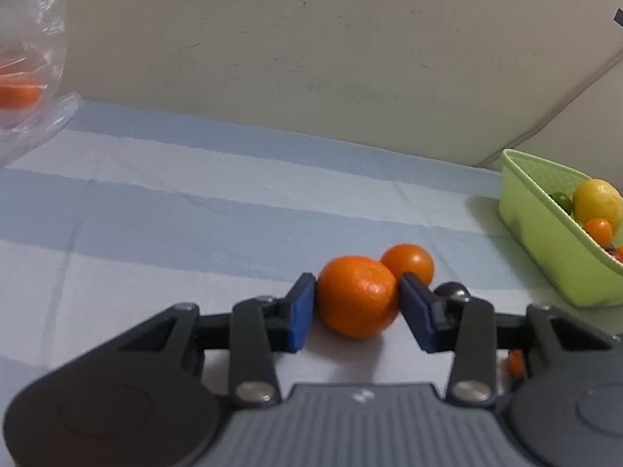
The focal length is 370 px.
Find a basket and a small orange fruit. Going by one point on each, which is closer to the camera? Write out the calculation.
Basket: pixel (582, 272), depth ≈ 21.9 cm
Small orange fruit: pixel (355, 288), depth ≈ 13.7 cm
Depths: 13.7 < 21.9
Answer: small orange fruit
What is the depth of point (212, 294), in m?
0.151
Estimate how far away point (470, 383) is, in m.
0.063
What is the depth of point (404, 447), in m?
0.047
